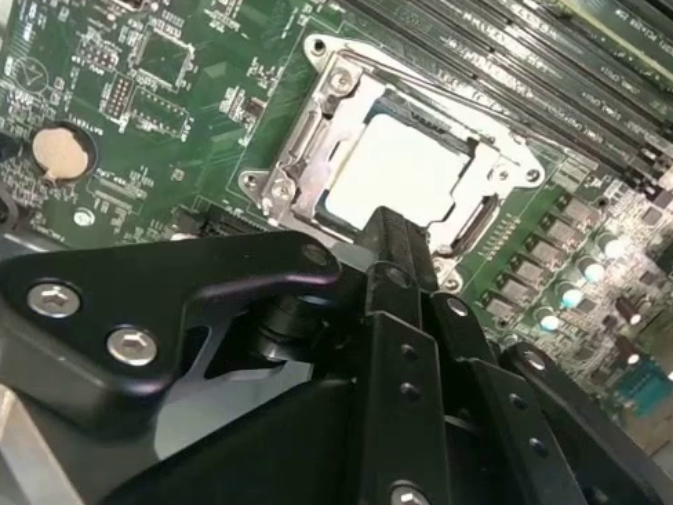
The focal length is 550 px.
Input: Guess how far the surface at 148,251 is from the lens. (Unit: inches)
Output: 3.5 in
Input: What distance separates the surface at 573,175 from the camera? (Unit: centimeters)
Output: 21.2 cm
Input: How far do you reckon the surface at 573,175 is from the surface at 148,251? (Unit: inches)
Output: 7.0 in
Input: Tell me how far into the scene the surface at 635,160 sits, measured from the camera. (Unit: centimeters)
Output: 20.4 cm
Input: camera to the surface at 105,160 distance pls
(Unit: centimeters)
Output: 21.4 cm
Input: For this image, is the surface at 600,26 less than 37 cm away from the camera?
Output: Yes
